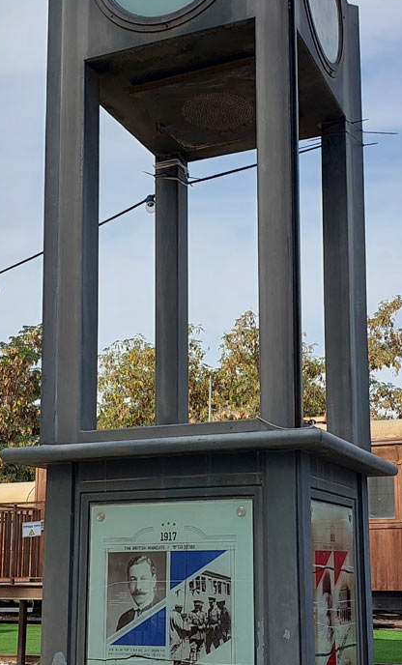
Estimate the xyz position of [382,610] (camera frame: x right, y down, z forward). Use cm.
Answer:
(266, 407, 1244)

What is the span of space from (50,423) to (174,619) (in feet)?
2.66

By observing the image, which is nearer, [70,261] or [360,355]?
[70,261]

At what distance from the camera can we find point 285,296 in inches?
111

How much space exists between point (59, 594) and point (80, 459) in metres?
0.47

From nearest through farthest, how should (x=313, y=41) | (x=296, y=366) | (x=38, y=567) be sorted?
(x=296, y=366), (x=313, y=41), (x=38, y=567)

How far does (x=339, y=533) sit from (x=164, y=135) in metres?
1.98

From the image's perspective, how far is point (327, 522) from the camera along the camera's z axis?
3050mm

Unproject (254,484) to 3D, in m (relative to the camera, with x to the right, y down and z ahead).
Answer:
(0.17, 0.48, 2.74)

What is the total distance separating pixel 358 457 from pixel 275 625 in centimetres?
79

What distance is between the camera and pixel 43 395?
3.17 metres

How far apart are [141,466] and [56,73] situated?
5.02 ft

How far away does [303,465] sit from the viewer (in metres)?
2.74

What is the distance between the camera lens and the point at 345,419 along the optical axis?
361 centimetres

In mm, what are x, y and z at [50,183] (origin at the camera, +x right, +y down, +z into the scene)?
(-547, -536, 3269)

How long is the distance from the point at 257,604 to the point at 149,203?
433 cm

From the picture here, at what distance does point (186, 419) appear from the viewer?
380cm

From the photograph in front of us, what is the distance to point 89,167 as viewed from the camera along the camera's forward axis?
3225 millimetres

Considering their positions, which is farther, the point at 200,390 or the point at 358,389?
the point at 200,390

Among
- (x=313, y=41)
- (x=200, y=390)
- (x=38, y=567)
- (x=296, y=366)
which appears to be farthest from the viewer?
(x=200, y=390)

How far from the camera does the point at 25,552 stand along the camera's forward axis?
43.4 ft

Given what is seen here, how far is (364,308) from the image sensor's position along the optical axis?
12.4 ft

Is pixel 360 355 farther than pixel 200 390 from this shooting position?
No
